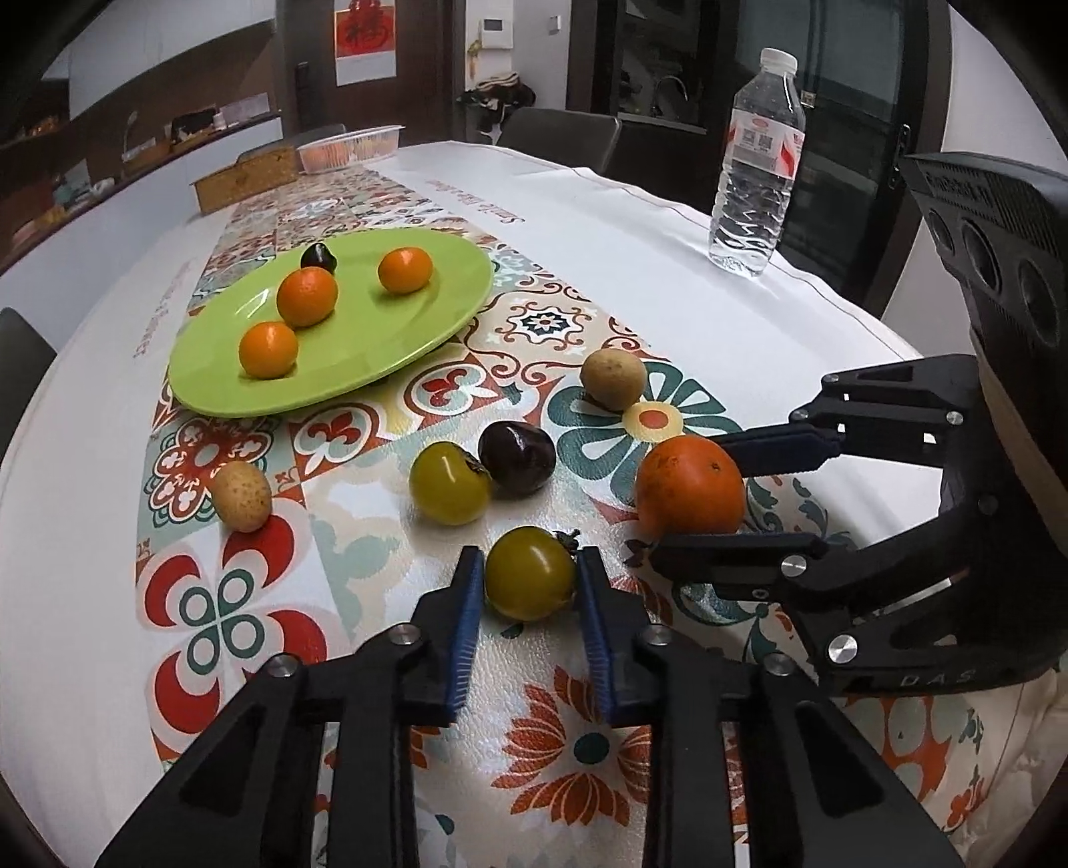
Which way, left or right, should the robot turn its wrist to bring the green plate seen at (372, 332) to the middle of the picture? Left.
If this image were projected onto a see-through screen, is the wicker box seen at (261, 173) on the left or right for viewers behind the screen? Right.
